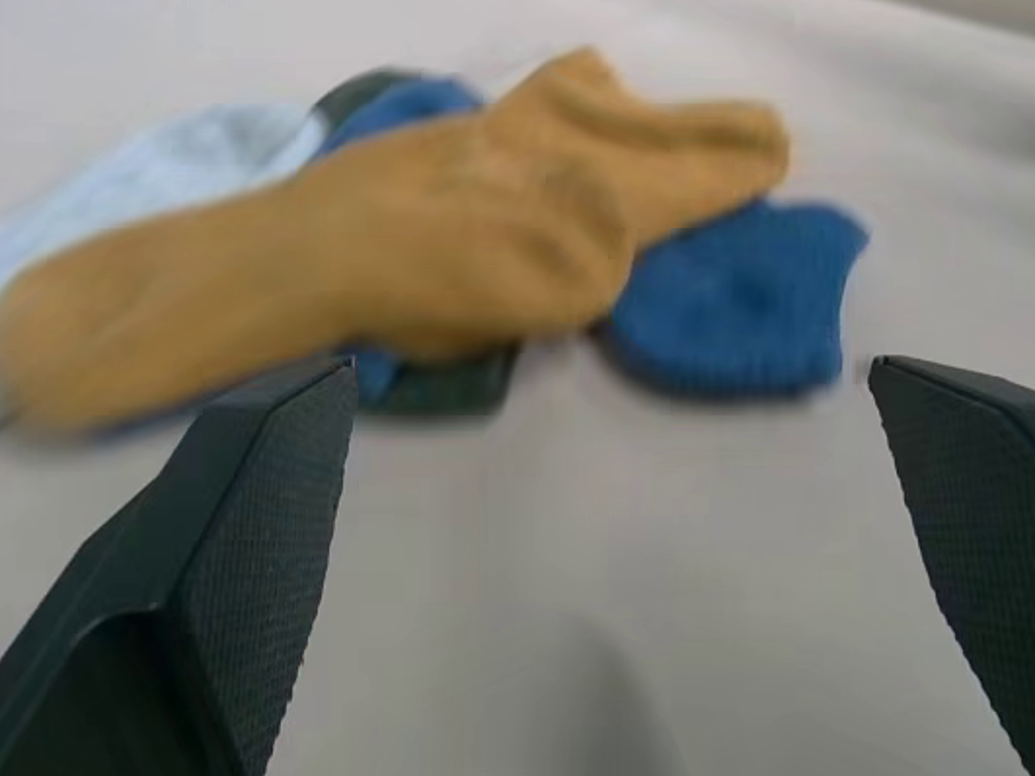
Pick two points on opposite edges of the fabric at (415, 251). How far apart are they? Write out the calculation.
Real size ≈ 24.8 cm
Endpoints: (16, 407), (774, 113)
Size in the image = √((774 - 16)² + (407 - 113)²) = 813 px
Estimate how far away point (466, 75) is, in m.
0.351
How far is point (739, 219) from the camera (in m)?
0.243
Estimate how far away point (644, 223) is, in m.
0.233
